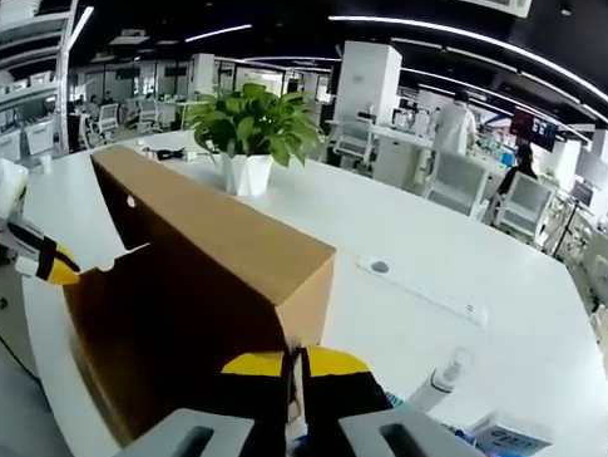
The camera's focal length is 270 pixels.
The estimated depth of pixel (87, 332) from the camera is 256 mm.
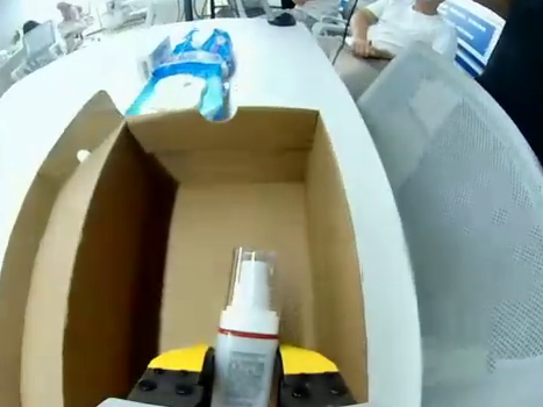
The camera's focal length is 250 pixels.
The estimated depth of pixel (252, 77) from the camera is 371 mm.
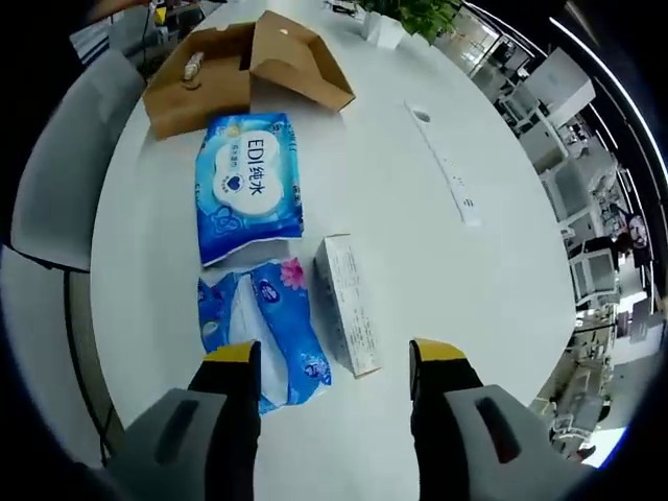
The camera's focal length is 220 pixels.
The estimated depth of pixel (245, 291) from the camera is 158 mm.
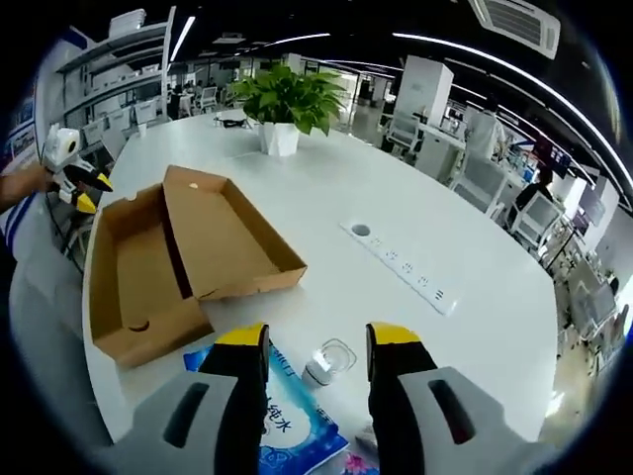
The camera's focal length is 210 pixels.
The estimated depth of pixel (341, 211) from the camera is 487 mm.
